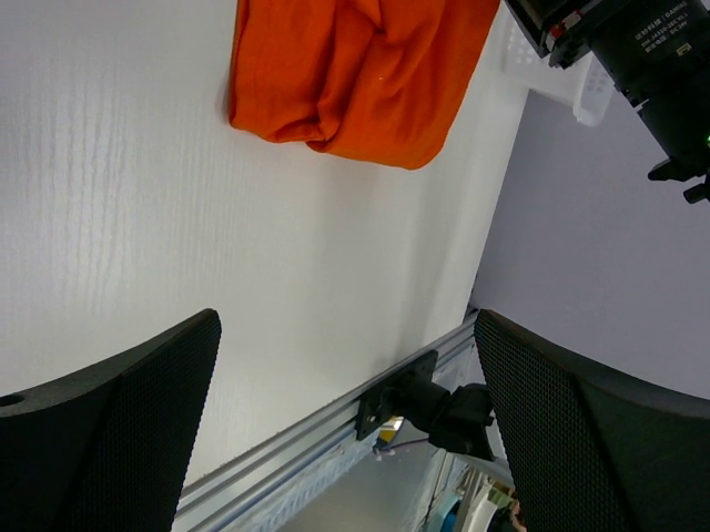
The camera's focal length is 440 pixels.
How far is pixel (424, 422) from where the picture was taken? Tell me briefly.

In camera coordinates, pixel (424, 422) has a depth of 55.9 centimetres.

Please tell me the depth of pixel (556, 319) as seen from the camera. Tell me briefly.

From the lens, pixel (556, 319) is about 78.6 centimetres away.

How far is pixel (112, 227) from me, looking through this camera? Answer in a sentence.

From the look of it, pixel (112, 227) is 22.3 centimetres from the camera.

Estimate the distance between the camera and pixel (249, 487). Tell me briefly.

Measured from the camera, pixel (249, 487) is 39.9 centimetres away.

